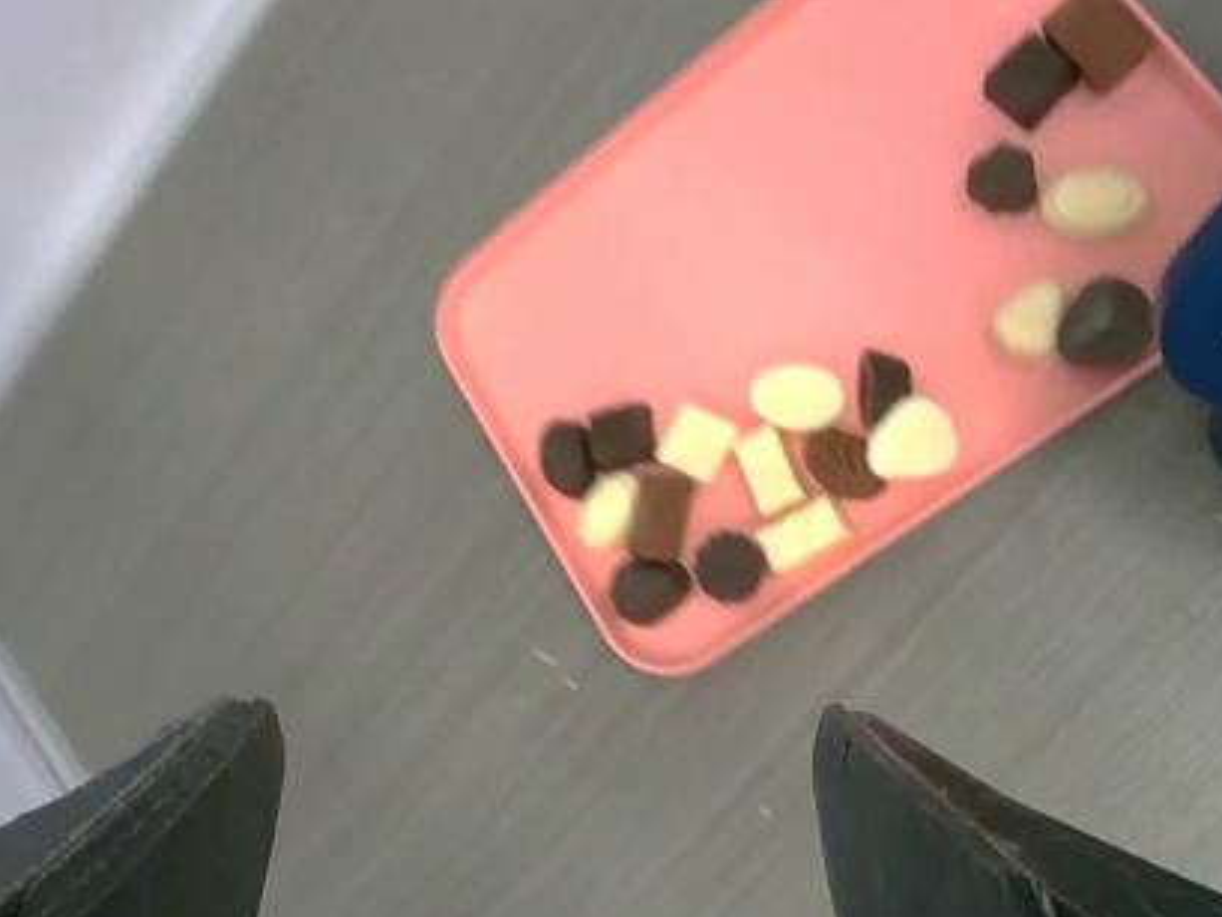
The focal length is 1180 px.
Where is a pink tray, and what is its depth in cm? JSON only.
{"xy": [808, 213], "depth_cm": 48.9}
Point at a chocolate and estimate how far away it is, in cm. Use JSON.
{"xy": [763, 467], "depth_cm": 47.5}
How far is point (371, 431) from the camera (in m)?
0.579
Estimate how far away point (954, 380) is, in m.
0.458
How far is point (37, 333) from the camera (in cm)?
68.7
